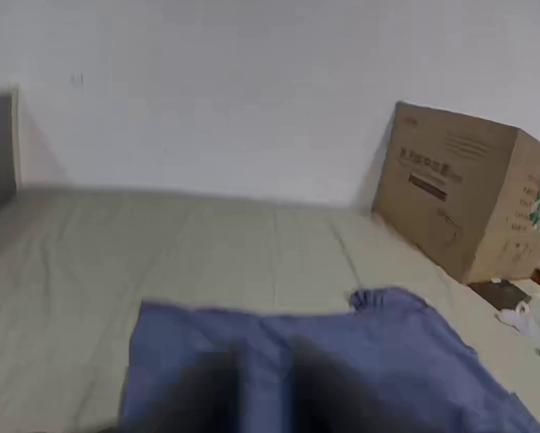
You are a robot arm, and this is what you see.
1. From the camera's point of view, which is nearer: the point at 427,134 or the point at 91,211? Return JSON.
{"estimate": "point at 91,211"}
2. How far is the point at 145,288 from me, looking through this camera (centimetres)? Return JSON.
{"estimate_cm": 56.0}
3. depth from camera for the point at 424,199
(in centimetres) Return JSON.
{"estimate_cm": 98.6}
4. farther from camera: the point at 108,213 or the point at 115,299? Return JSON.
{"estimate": "point at 108,213"}
